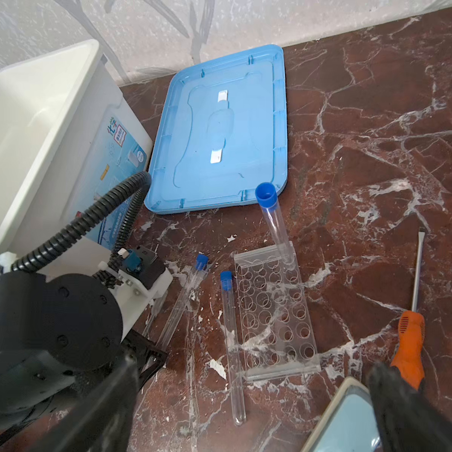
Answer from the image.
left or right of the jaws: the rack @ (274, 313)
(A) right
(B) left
A
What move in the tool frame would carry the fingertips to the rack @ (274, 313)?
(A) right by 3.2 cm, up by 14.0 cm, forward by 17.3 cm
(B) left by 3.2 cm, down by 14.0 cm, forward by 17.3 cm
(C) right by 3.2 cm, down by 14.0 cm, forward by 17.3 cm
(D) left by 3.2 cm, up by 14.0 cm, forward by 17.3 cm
C
